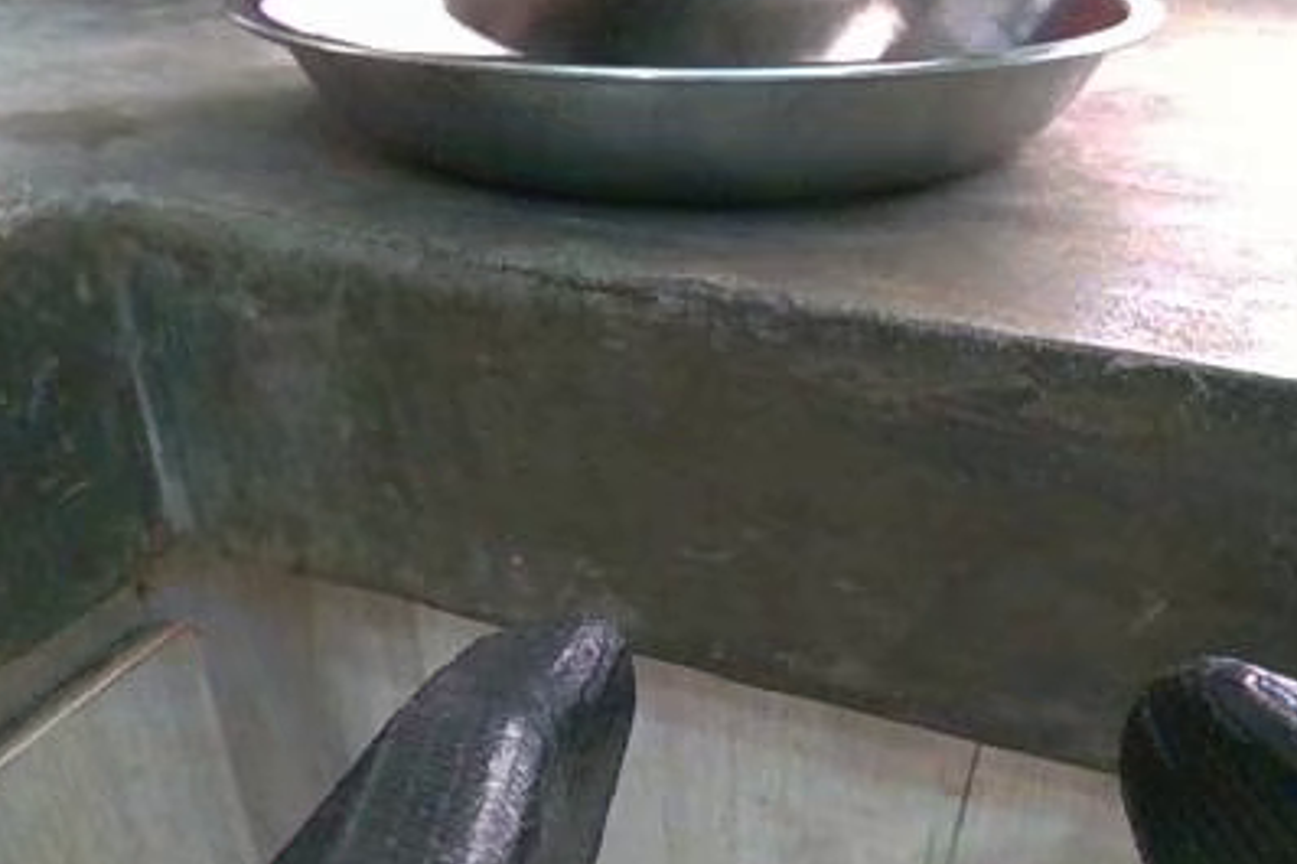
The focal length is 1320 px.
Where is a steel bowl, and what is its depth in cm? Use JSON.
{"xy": [878, 128], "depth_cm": 22.7}
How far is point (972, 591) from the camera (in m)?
0.21
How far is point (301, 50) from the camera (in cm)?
23.4
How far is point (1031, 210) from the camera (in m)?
0.25
